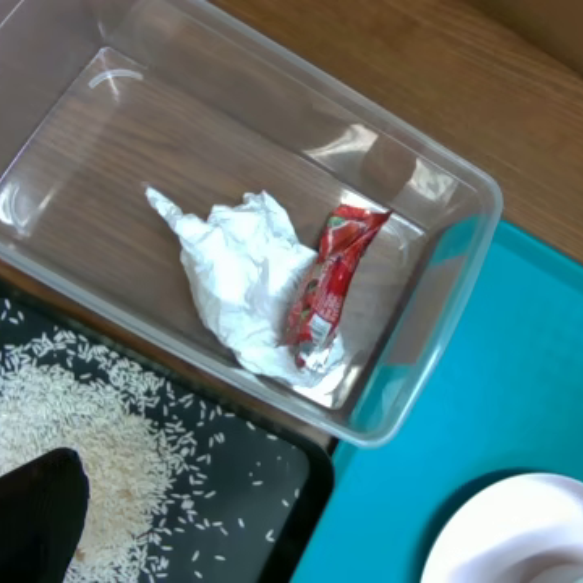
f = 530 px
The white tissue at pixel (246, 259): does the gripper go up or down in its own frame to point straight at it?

down

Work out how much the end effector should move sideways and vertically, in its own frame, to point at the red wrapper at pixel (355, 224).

1.0 cm right; 5.4 cm down

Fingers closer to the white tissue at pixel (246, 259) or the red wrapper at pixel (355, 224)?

the white tissue

